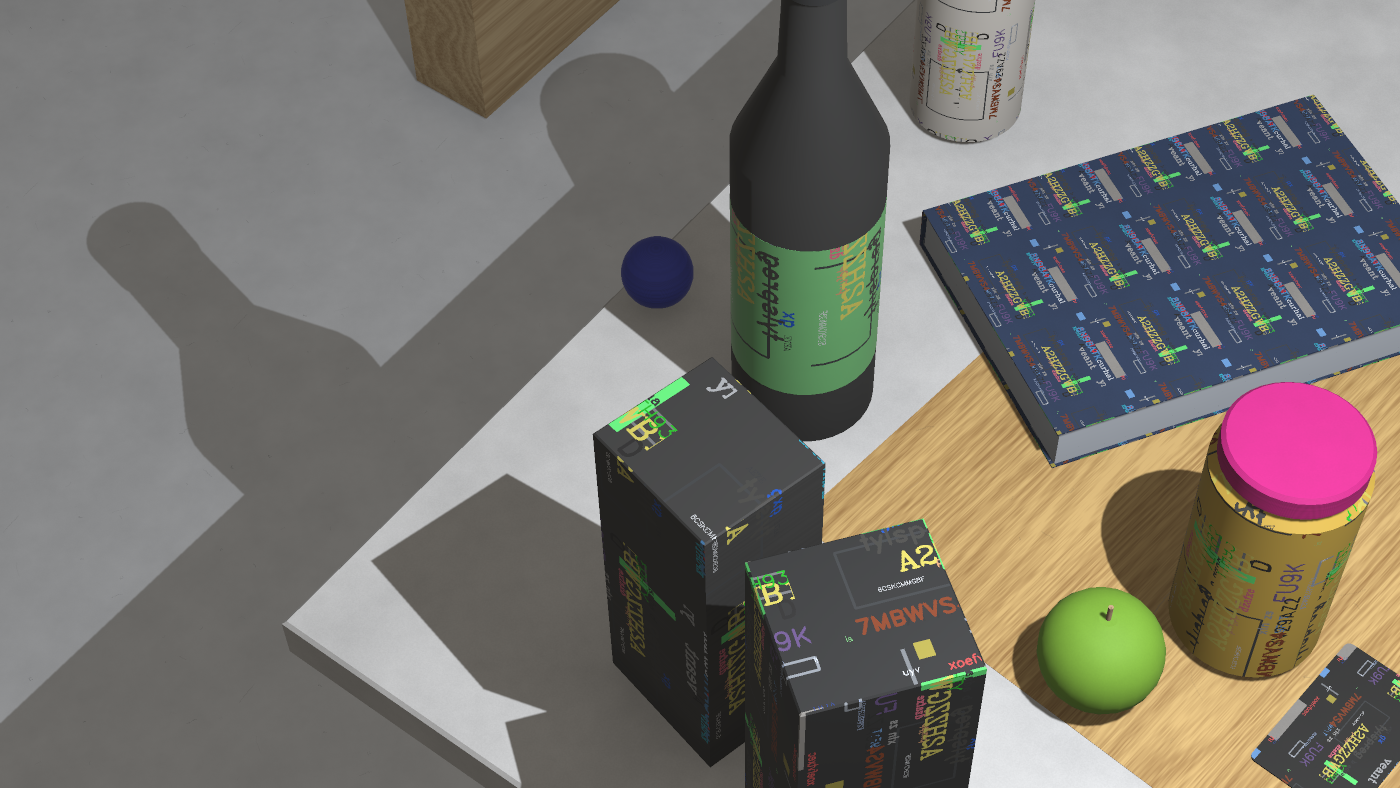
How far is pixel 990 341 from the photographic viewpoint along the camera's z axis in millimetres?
1220

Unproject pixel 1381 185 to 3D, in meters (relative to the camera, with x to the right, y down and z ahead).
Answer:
(0.378, -0.116, 1.262)

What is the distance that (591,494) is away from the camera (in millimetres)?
1177

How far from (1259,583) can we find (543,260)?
4.140 feet

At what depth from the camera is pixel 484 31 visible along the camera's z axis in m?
2.244

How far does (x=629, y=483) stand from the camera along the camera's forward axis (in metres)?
0.962

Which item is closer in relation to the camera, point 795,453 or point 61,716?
point 795,453

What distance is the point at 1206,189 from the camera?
4.142 feet

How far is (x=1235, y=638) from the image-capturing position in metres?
1.074

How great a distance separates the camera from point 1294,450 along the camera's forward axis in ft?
3.292

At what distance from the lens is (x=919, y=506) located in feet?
3.833

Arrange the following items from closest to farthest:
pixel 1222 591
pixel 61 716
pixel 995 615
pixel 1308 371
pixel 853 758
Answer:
pixel 853 758 < pixel 1222 591 < pixel 995 615 < pixel 1308 371 < pixel 61 716

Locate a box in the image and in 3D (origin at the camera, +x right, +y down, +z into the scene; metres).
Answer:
(693, 540), at (-0.003, 0.060, 0.937)

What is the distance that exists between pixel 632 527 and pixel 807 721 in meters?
0.154

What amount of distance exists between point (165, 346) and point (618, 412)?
105.0 cm

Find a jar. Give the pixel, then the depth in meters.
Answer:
[1272, 528], 1.002 meters

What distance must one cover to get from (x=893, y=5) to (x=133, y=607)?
3.368ft

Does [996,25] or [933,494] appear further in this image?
[996,25]

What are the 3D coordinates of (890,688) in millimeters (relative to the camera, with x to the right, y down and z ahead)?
(73, 113, 871)
